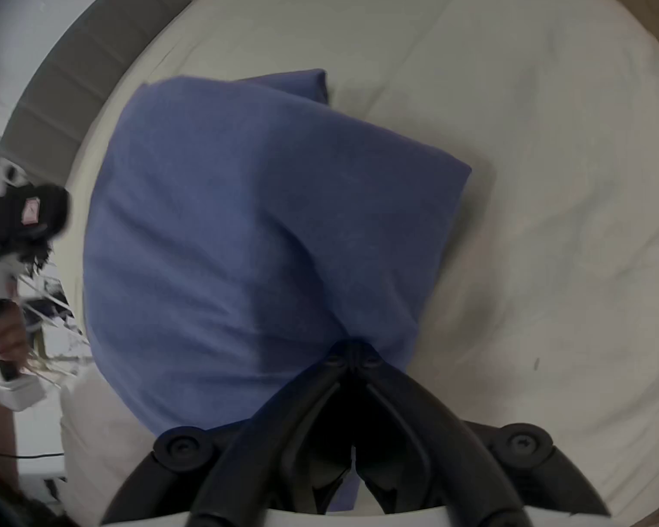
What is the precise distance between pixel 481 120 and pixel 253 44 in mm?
224

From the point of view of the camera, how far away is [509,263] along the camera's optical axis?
9.1 cm

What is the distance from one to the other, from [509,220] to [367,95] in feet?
0.334

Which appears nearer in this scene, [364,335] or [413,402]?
[413,402]

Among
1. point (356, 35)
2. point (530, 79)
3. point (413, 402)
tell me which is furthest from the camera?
point (356, 35)

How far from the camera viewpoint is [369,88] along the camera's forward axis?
4.58 inches

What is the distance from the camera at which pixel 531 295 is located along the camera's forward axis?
8.5 cm

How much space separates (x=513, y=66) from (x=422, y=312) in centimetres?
16.2

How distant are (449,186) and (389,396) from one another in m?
0.091

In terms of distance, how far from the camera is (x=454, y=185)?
100 mm

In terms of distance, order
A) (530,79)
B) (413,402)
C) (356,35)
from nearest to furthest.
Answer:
(413,402) → (530,79) → (356,35)

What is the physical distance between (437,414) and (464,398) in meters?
0.056

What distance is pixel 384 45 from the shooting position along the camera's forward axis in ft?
0.389

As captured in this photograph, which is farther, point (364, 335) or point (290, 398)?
point (364, 335)

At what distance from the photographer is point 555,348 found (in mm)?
80

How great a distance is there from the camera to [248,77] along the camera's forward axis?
0.157 metres

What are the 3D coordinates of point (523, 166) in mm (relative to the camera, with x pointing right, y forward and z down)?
(91, 85, -44)

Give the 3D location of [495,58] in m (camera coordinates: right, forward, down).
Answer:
(0.102, 0.092, -0.127)

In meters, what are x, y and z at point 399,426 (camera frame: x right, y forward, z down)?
(0.019, 0.058, 0.047)

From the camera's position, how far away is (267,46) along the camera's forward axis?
0.160m

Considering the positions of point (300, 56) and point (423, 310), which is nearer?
point (423, 310)

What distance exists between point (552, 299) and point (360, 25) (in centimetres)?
22.5

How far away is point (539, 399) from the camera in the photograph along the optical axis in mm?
82
